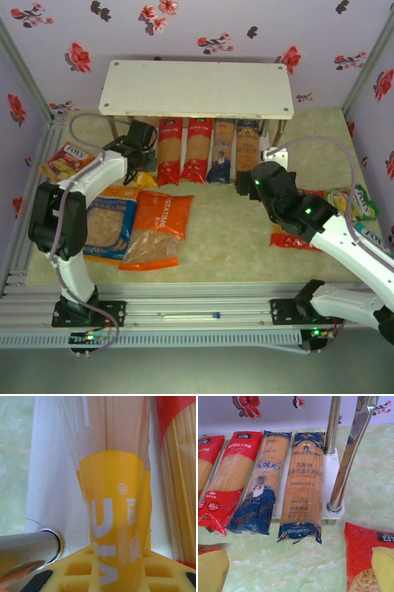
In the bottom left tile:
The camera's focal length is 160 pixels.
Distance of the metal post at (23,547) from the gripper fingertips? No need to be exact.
about 2 in

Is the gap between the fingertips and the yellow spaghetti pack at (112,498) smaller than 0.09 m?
yes

